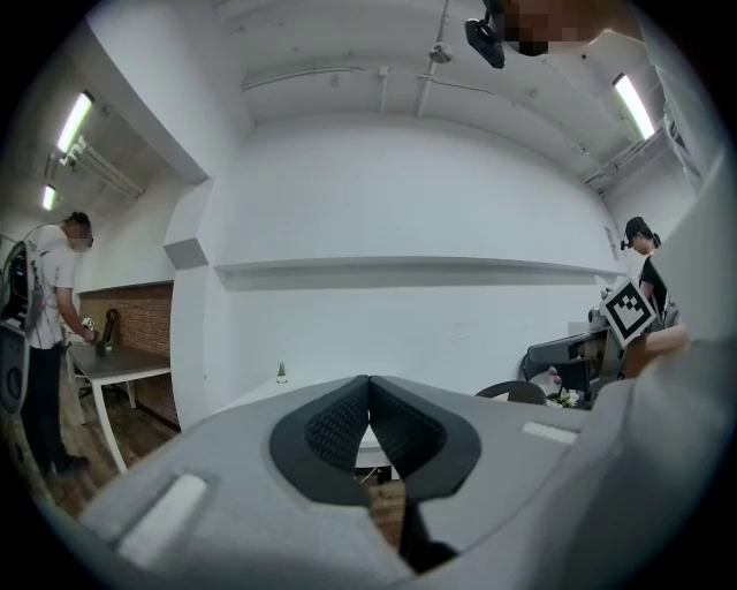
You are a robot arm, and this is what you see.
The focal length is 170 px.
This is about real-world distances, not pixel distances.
Question: Say how far the spot at column 241, row 280 is from the spot at column 495, row 316.
Answer: Approx. 1937 mm

Question: Where along the depth axis is the spot at column 387, row 165, counting from the camera?
Answer: Approx. 1149 mm

Question: Looking at this photo, what's the depth of the spot at column 249, row 296?
Answer: Approx. 1111 mm

Question: what's the real distance the spot at column 249, row 296 to the spot at column 387, row 272
Answer: Approx. 1003 mm

Question: Check whether the distance from the camera to the spot at column 495, row 316 is below 2000 mm. Write 1 for yes and 0 for no.
Answer: 1

Question: If I drew a straight line from the spot at column 387, row 165 to the spot at column 476, row 373, how long would it be?
Answer: Approx. 1685 mm

